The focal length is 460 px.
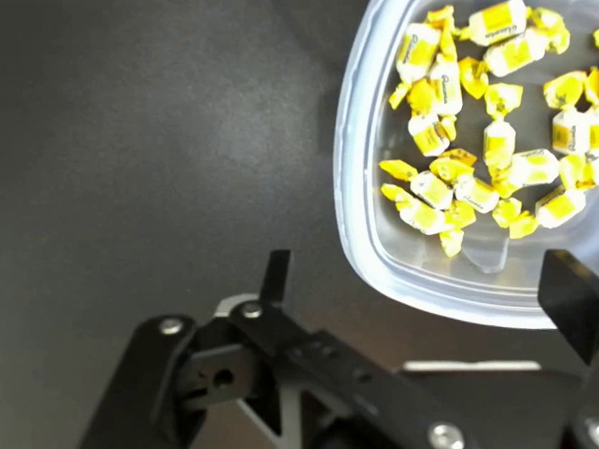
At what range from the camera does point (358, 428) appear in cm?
7.8

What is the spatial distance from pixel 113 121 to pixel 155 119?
2.5 centimetres

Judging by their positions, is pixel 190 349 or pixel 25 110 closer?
pixel 190 349

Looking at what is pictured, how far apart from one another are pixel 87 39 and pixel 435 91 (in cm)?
19.1

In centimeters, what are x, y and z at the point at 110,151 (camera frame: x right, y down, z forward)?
(-11.2, -4.3, 28.2)

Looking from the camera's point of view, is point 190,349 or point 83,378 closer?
point 190,349

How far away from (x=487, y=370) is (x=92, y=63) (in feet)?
0.853

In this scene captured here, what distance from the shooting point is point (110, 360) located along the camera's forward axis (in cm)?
34.0

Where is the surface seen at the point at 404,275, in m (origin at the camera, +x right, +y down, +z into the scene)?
(0.059, 0.029, 0.253)

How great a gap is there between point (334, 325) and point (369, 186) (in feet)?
0.372

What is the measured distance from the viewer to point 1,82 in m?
0.276

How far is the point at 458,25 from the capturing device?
229 millimetres

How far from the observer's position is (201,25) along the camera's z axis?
0.251m

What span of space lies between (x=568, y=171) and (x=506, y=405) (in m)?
0.200

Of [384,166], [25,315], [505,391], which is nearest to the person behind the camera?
[505,391]

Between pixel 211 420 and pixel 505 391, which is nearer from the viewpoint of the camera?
pixel 505 391

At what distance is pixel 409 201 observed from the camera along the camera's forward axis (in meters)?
0.255

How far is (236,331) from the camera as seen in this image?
0.113 metres

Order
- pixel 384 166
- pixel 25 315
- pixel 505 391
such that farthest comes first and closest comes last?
pixel 25 315, pixel 384 166, pixel 505 391

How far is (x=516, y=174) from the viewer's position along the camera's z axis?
0.797 feet

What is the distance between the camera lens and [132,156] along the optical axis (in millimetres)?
282

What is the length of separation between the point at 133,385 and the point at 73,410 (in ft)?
1.060

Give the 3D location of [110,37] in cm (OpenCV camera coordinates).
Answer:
(-10.2, -10.2, 25.9)
